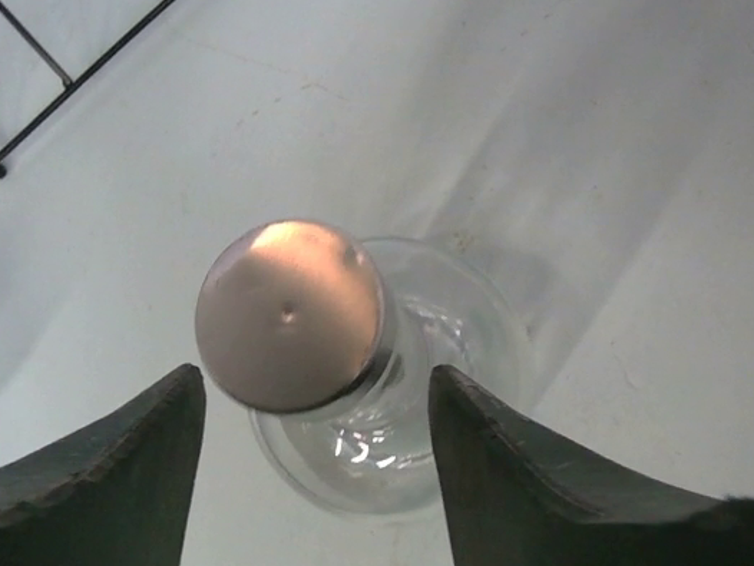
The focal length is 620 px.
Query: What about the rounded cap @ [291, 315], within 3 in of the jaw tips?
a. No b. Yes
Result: b
